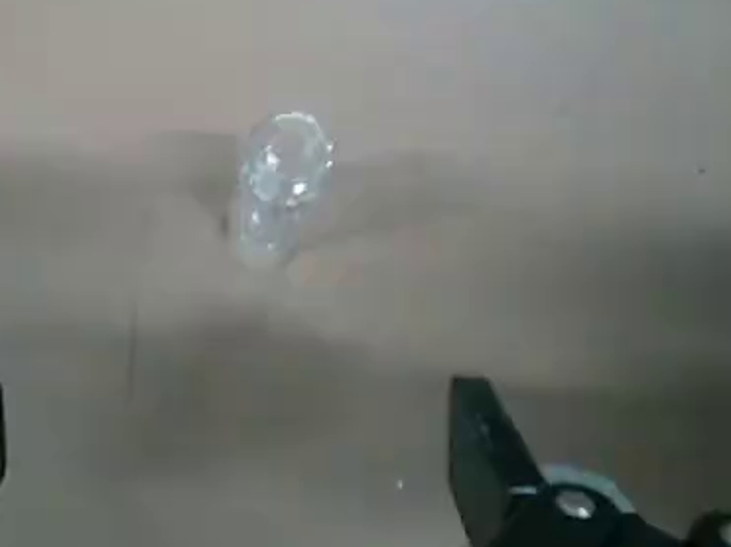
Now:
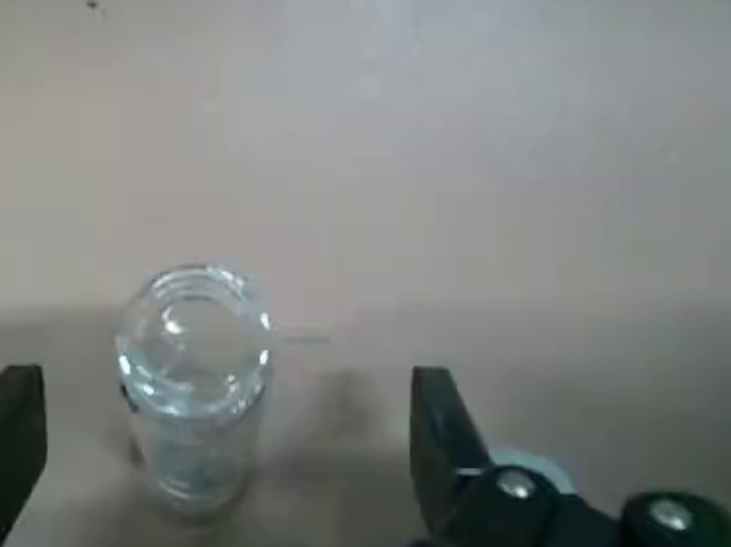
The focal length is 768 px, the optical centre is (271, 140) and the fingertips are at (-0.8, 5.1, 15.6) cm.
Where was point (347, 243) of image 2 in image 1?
[381, 107]
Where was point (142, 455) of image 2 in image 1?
[230, 225]
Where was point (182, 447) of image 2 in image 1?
[260, 220]
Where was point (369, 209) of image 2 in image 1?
[397, 84]
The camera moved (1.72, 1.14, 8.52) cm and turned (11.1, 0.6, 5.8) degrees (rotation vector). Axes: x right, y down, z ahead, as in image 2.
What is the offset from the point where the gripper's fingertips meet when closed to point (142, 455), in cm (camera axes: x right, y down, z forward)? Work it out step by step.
In image 1: (230, 225)
Lens distortion: small
Corrected for the turn = (230, 225) rotated by (-11.1, -0.6, -5.8) degrees = (237, 385)
Shift in x = 237 - 142 = 95 px
Pixels from centre = 237 - 271 = -34 px
Depth = (focal length * move right - pixels from centre * move ahead) / shift = (768 * 1.72 - (-34) * 8.52) / 95 = (1320.96 - (-289.68)) / 95 = 1610.64 / 95 = 17.0 cm
Right of the camera = (x - centre x) * depth / focal length = (142 - 271) * 17.0 / 768 = -2.9 cm
Down from the camera = (y - centre y) * depth / focal length = (455 - 140) * 17.0 / 768 = 7.0 cm
From the fingertips = (right, down, depth) - fingertips = (-2.9, 7.0, 17.0) - (-0.8, 5.1, 15.6) = (-2.1, 1.9, 1.4) cm
Between the fingers? no
